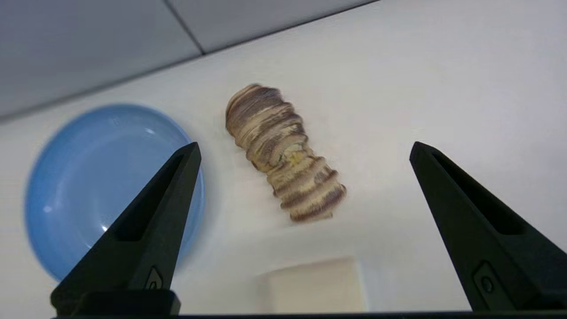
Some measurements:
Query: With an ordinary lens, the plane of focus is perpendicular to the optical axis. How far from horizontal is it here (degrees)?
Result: 13
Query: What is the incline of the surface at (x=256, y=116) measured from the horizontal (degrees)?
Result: 6
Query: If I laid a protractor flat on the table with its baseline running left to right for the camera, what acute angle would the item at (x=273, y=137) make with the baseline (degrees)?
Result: 54
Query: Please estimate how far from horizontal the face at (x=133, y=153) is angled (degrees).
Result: 4
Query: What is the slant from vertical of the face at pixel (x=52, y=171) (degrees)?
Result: 39
